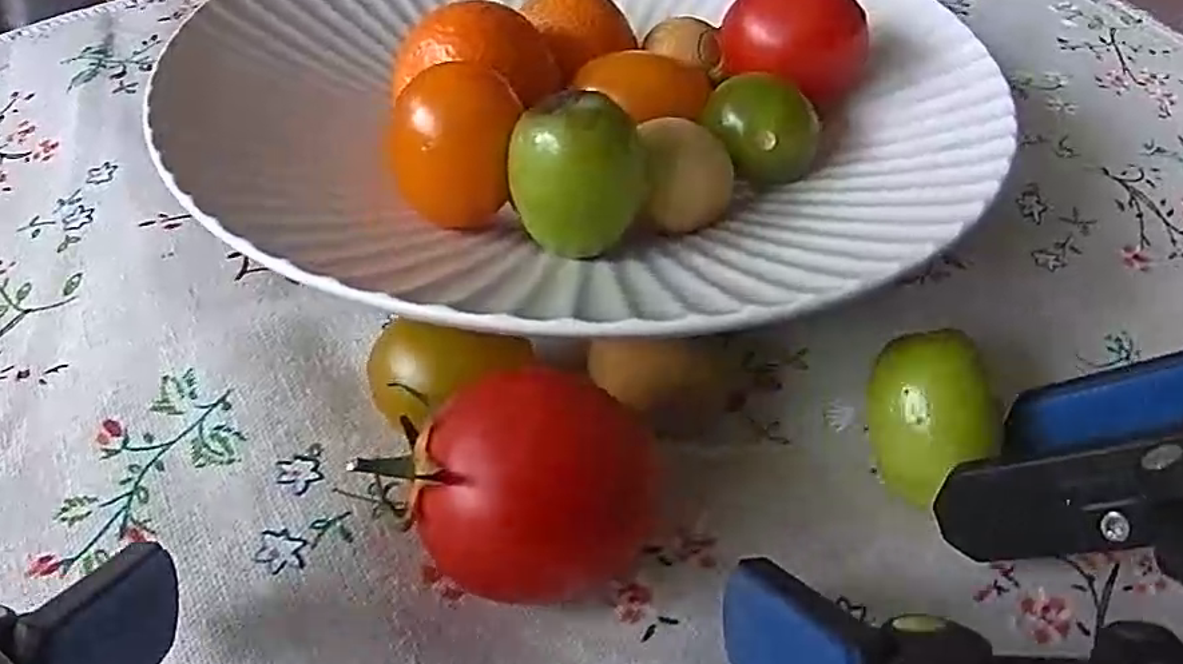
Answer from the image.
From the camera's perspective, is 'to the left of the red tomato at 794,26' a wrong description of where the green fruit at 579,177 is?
No.
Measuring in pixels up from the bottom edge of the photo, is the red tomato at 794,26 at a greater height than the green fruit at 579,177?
Yes.
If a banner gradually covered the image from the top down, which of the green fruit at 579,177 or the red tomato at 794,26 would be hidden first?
The red tomato.
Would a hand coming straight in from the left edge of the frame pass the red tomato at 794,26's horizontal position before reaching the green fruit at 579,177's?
No.
